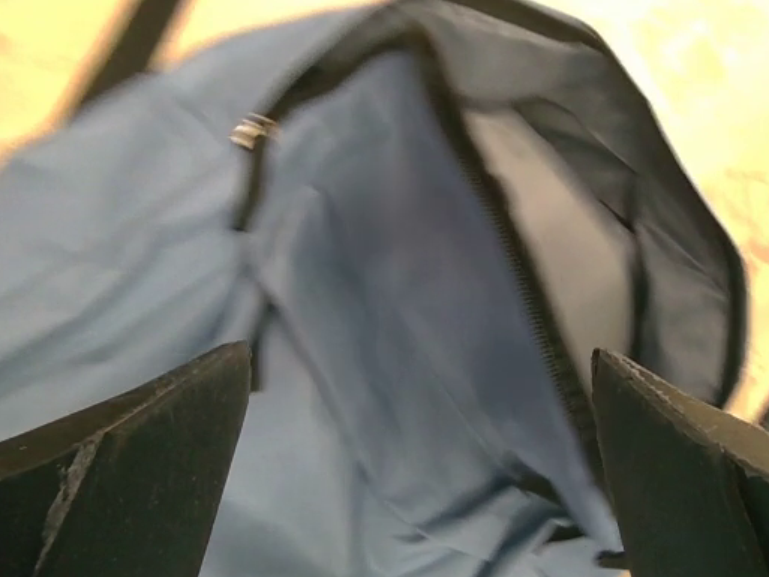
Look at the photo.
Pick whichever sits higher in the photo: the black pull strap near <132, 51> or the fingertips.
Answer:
In the photo, the black pull strap near <132, 51> appears higher than the fingertips.
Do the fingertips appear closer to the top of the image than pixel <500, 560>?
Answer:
Yes.
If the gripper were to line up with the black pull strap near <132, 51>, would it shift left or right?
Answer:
Should be left.
